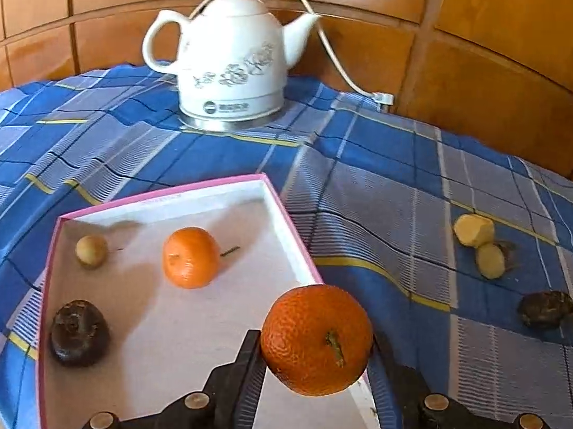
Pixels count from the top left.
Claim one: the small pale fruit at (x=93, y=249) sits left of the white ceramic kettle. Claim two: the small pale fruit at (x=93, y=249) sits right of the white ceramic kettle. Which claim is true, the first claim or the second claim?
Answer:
the first claim
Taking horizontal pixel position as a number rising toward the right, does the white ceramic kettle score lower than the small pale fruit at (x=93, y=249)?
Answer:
no
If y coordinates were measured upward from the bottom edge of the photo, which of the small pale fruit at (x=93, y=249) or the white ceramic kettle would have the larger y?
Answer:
the white ceramic kettle
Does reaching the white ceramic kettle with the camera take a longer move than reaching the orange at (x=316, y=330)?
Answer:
yes
